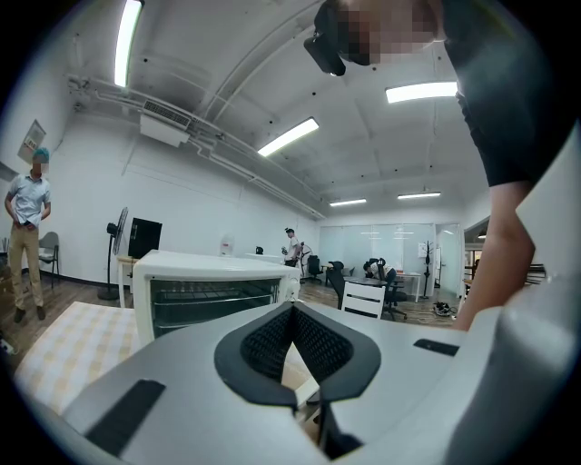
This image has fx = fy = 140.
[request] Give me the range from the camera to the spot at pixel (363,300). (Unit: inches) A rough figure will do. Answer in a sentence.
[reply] The spot at pixel (363,300) sits 41 in from the camera.
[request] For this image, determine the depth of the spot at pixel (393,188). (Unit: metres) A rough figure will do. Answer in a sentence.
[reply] The spot at pixel (393,188) sits 4.16 m from the camera.
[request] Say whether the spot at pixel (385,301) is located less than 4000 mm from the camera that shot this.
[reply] yes
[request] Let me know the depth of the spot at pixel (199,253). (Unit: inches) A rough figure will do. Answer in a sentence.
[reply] From the viewpoint of this photo, the spot at pixel (199,253) is 102 in away.
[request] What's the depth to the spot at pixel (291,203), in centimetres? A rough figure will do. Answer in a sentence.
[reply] The spot at pixel (291,203) is at a depth of 481 cm.
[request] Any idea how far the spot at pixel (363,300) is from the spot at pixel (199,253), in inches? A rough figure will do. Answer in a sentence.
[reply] The Euclidean distance from the spot at pixel (363,300) to the spot at pixel (199,253) measures 119 in.
